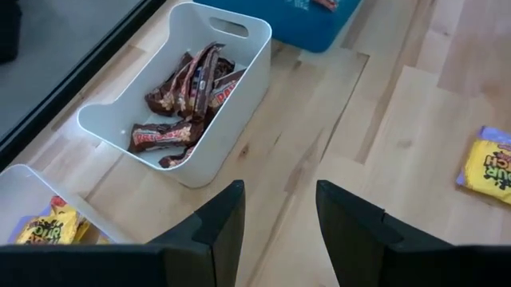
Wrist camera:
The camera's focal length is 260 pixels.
Input: Which image direction, right or left, takes a centred tool away from the yellow candy packet located at column 485, row 175?
A) left
B) right
Output: A
Input: In a 180-degree rotated copy of this photo, is the gripper to the left of the yellow candy packet located at column 485, row 175?
A) yes
B) no
Output: B
